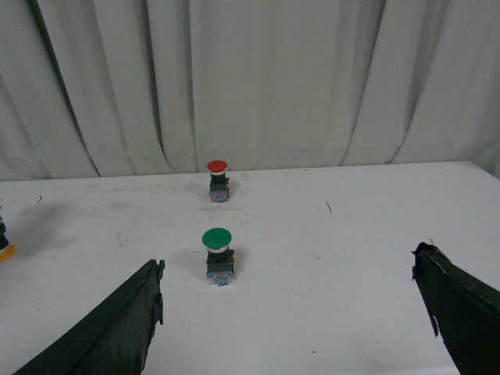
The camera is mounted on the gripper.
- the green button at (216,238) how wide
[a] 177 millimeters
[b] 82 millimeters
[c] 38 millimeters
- [c]
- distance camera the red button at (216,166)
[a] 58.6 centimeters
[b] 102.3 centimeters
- [a]
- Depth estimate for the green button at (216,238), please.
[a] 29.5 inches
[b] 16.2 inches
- [b]
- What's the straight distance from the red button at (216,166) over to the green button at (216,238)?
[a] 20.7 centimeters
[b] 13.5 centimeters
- [a]
